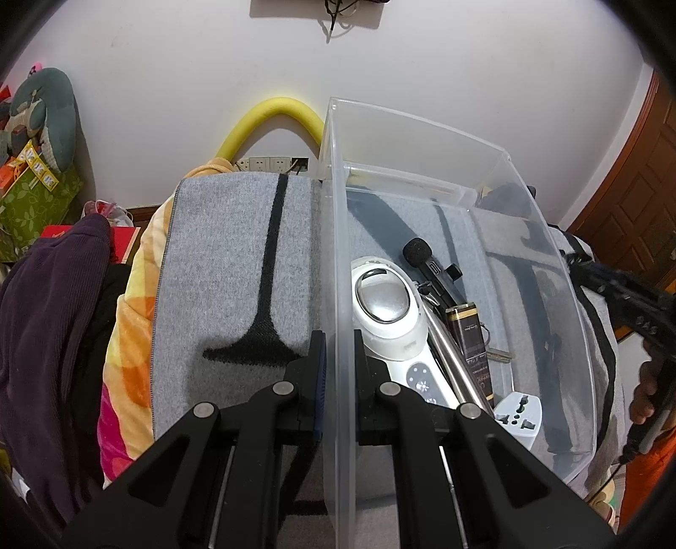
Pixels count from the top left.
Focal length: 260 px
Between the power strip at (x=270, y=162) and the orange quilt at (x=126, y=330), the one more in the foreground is the orange quilt.
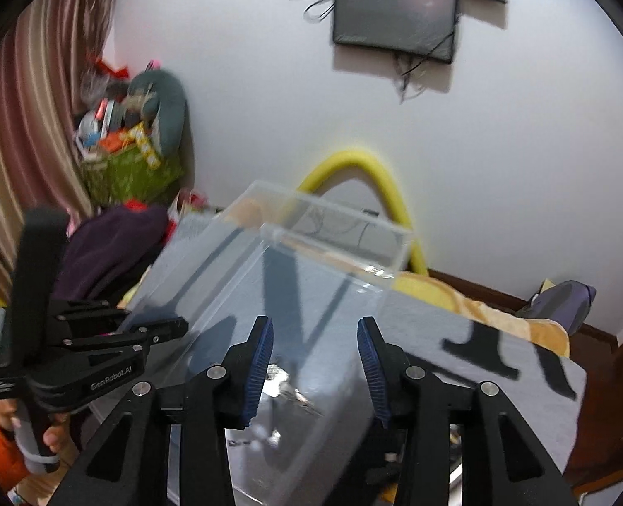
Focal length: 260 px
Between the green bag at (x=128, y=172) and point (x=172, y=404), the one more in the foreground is point (x=172, y=404).
